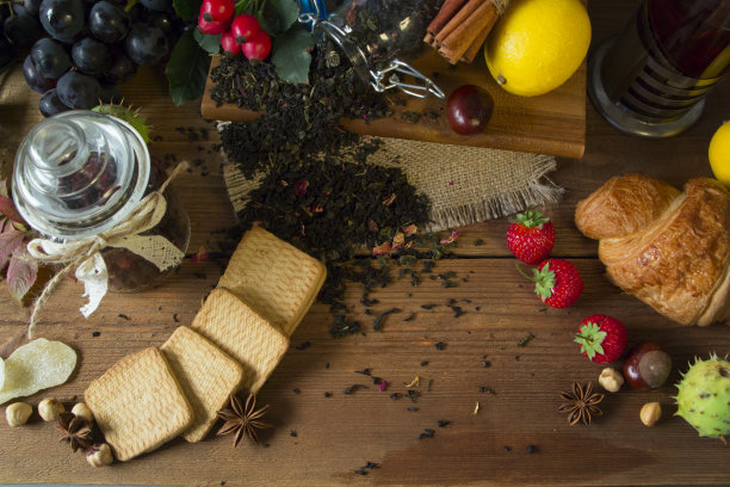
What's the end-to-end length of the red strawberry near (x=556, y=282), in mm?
About 40 mm
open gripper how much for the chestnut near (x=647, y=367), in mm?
About 28 mm
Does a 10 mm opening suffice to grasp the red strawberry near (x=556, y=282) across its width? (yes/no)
No
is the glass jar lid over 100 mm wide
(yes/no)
No
